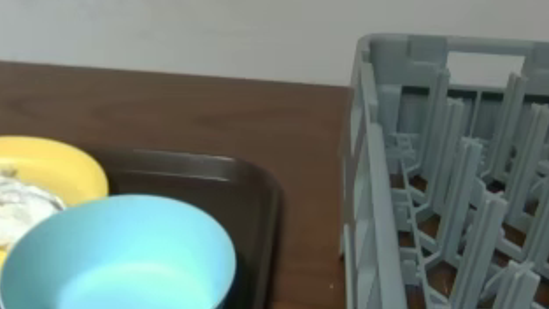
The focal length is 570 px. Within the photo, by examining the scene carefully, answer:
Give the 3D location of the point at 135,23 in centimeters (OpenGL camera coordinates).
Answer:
(-14.7, 13.8, -59.6)

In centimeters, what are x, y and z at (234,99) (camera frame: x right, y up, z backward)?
(-4.1, 5.5, -57.0)

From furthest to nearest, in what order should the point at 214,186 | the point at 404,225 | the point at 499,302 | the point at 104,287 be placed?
1. the point at 214,186
2. the point at 404,225
3. the point at 104,287
4. the point at 499,302

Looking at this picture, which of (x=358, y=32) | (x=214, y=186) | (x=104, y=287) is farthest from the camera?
(x=358, y=32)

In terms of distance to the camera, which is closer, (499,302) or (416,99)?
(499,302)

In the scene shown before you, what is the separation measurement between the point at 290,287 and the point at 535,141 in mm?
208

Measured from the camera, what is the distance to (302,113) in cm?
54.8

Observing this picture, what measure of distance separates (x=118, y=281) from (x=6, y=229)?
0.079 metres

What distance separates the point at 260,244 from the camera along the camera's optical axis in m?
0.376

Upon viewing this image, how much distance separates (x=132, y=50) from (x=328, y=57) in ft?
0.690

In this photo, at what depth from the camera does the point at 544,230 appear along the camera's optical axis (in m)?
0.341

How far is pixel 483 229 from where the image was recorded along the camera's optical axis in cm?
27.9

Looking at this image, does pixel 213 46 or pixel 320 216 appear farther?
pixel 213 46

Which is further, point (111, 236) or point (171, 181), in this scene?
point (171, 181)

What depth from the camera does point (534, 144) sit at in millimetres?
413

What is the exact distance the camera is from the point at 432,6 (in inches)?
21.91

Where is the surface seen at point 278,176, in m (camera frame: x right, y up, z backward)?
(0.002, -0.017, -0.450)

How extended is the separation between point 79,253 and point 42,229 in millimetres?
28

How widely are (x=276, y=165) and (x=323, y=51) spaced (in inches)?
6.89

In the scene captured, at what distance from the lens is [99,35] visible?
1.991ft

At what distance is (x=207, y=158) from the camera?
17.44 inches

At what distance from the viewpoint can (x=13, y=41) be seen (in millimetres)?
621

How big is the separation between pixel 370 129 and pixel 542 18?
333 mm
